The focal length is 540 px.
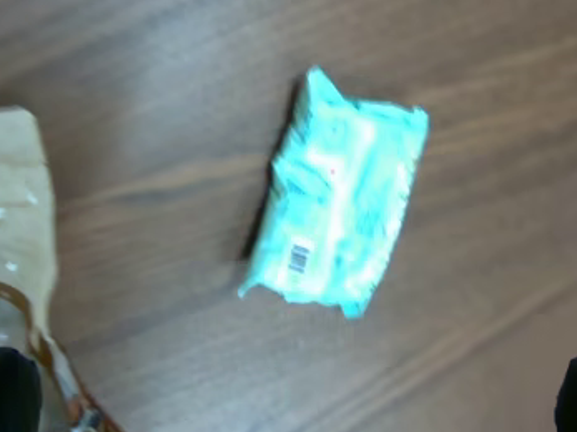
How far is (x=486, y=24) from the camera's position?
1.069 feet

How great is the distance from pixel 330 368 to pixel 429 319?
7.3cm

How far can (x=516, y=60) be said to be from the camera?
0.337 meters

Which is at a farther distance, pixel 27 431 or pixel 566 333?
pixel 566 333

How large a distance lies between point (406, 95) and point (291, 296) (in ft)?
0.448

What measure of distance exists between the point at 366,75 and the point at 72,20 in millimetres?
160

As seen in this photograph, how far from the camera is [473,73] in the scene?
1.083 ft

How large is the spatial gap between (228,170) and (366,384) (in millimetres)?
167

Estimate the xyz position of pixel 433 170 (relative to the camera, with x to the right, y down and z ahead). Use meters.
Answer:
(0.090, -0.029, 0.335)

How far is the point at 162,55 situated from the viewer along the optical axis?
27.5 centimetres

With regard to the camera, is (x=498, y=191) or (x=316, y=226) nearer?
(x=316, y=226)

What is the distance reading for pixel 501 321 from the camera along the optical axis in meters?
0.376

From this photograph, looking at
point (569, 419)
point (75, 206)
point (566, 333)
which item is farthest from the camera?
point (566, 333)

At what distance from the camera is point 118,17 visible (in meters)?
0.265

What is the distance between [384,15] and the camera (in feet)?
1.002

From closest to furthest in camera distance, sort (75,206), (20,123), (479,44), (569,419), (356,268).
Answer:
1. (569,419)
2. (20,123)
3. (75,206)
4. (356,268)
5. (479,44)

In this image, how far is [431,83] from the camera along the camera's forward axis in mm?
323

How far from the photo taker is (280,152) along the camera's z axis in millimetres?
303

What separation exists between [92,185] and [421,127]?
0.592 feet

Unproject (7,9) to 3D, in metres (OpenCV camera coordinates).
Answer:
(-0.133, -0.098, 0.250)

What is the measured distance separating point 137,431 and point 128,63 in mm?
204

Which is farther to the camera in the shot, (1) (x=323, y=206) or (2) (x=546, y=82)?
(2) (x=546, y=82)

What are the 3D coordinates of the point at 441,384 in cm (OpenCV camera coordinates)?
(10.4, 11.4, 37.1)
